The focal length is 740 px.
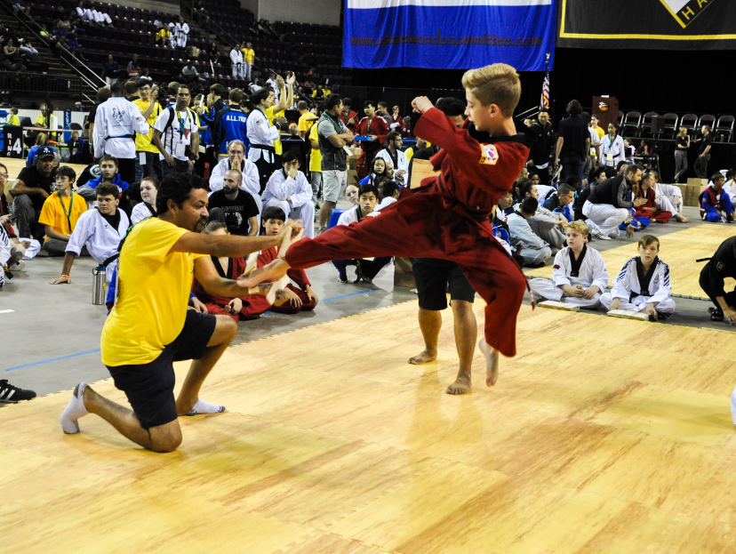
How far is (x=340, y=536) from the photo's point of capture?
243cm

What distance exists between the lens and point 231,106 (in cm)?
865

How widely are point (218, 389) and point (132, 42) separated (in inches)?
737

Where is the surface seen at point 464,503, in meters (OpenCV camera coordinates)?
(0.35, 0.83, 2.69)

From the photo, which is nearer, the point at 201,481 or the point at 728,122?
the point at 201,481

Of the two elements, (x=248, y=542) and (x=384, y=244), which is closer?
(x=248, y=542)

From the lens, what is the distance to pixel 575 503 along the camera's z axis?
2.74 m

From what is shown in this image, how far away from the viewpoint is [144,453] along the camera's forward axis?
3055 mm

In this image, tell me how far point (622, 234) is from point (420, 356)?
7.34m

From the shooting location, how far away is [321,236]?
3162 mm

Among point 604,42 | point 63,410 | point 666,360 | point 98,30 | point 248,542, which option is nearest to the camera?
point 248,542

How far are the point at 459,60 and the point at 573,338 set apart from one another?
44.1ft

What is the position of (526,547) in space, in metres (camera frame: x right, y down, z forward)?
(0.52, 0.88, 2.40)

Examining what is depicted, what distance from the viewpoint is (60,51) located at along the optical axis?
1881cm

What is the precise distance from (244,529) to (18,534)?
718 millimetres

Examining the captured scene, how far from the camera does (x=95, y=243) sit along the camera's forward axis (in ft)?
21.5

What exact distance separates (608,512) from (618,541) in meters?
0.21

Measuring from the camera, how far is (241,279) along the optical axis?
124 inches

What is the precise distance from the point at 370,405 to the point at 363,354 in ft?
3.16

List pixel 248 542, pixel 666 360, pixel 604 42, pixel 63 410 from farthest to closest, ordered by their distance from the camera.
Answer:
pixel 604 42, pixel 666 360, pixel 63 410, pixel 248 542

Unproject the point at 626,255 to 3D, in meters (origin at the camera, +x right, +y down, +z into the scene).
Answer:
(3.15, -0.26, 8.97)

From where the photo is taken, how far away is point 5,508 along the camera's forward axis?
2.55 meters

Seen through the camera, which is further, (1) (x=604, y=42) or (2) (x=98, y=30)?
(2) (x=98, y=30)
